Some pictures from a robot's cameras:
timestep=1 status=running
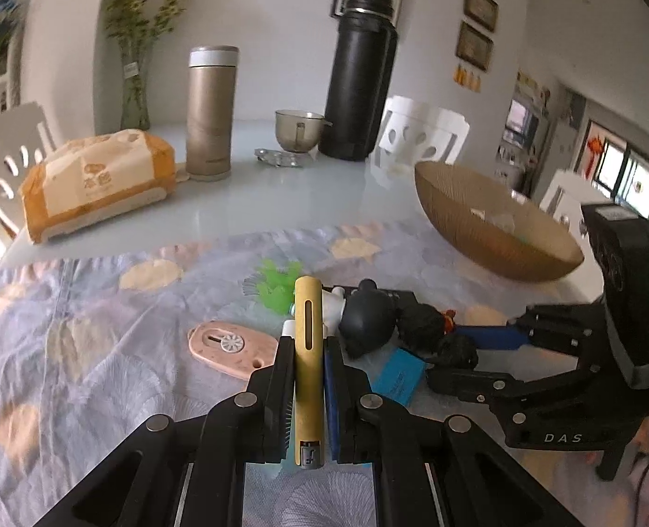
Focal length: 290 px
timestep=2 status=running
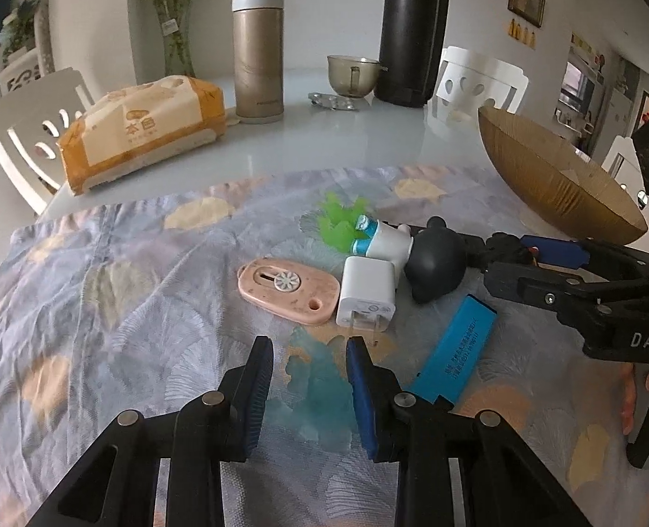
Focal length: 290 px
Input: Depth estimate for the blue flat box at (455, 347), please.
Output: 132 mm
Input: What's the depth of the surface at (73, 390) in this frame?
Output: 98 mm
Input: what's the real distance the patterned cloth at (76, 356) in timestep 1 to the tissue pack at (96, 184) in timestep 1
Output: 199 mm
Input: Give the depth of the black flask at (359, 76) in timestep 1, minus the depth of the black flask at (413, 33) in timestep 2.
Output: 86 mm
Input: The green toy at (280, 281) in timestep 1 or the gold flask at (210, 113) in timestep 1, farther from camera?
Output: the gold flask
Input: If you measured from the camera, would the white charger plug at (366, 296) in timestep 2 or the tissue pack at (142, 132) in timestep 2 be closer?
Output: the white charger plug
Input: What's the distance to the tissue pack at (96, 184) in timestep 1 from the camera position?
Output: 228 mm
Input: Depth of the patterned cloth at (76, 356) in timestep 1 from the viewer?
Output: 126 mm
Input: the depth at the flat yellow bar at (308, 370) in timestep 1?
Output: 104 mm
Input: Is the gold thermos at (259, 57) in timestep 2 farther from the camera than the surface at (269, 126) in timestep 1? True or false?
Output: false
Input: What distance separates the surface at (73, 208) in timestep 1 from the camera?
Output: 214 mm
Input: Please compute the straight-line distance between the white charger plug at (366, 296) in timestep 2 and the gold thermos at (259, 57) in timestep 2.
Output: 342 mm
